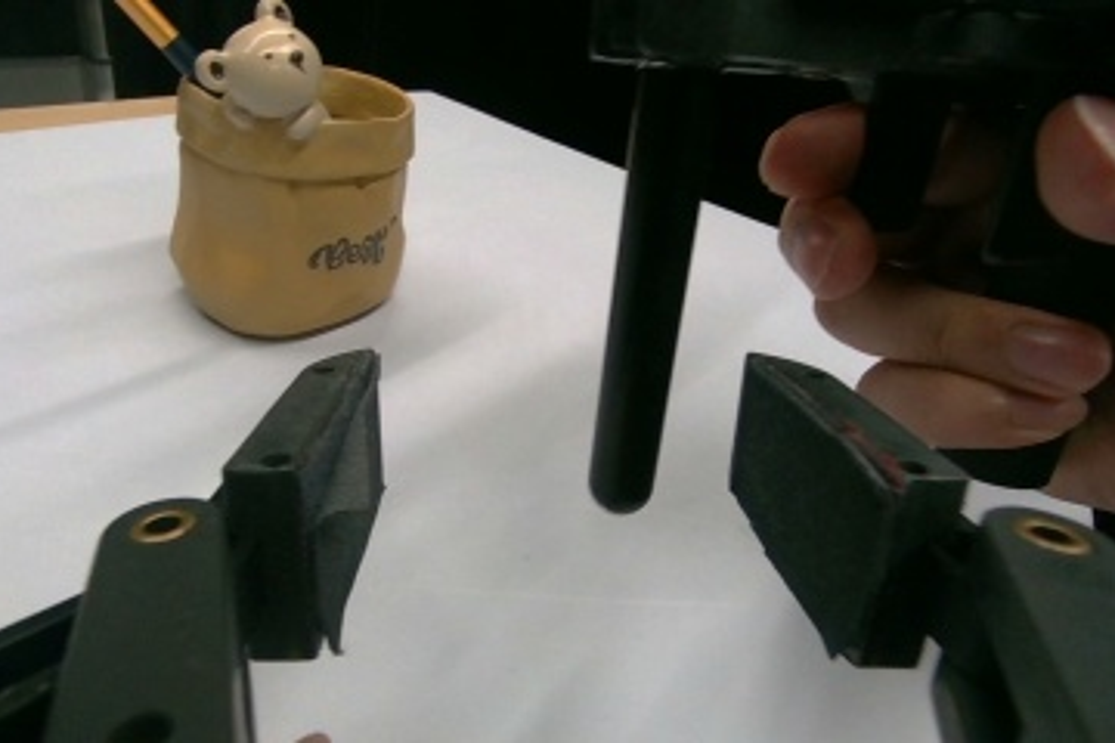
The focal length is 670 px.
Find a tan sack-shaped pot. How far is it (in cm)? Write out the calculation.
Position in the image: (289, 233)
Edges: (180, 197), (399, 207)
Span in pixels = √((399 − 180)² + (207 − 197)²) = 219 px
Actual span ≈ 7.4 cm
Distance = focal length × actual span ÷ span in pixels = 670 × 7.4 ÷ 219 = 22.6 cm
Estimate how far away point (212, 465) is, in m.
0.189
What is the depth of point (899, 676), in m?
0.176
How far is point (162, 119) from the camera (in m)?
0.405
